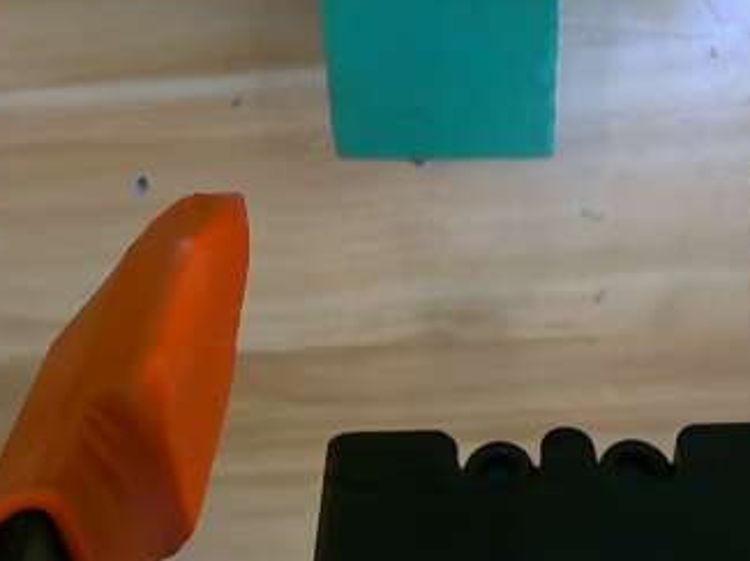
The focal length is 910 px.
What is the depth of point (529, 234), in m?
0.221
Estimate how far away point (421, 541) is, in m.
0.069
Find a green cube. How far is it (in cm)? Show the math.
Pixel: (437, 26)
Edge pixels: (321, 26), (559, 26)
Size in the image = 559 − 321 = 238 px
Physical size ≈ 4.0 cm
Distance from the camera = focal length × physical size / size in the image = 910 × 4.0 / 238 = 15.3 cm
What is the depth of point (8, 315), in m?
0.240
